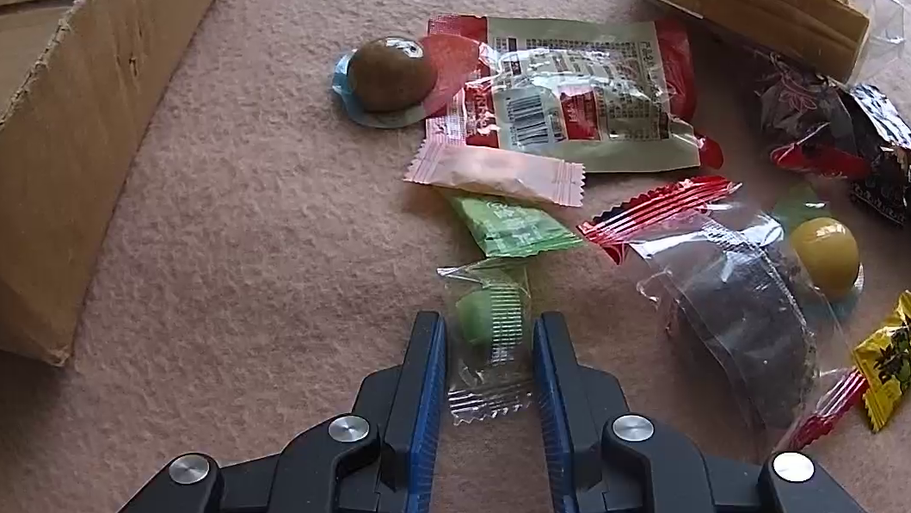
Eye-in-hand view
Prompt: Counting pixel rows from the top of the image, which of the yellow candy at (x=827, y=246) or the brown ball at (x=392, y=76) has the lower row index?
Response: the brown ball

Prompt: If you crop this photo a little at a time from the top edge, which of the brown ball or the yellow candy at (x=827, y=246) gets cut off first?
Response: the brown ball

Prompt: If the yellow candy at (x=827, y=246) had been mistakenly moved to exactly where the brown ball is, which way would it need to go back in the image, left or right?
Response: right

Prompt: If a robot that mixes up left and right were told to grab the one on the left in this view, which of the yellow candy at (x=827, y=246) or the brown ball would it grab?
Response: the yellow candy

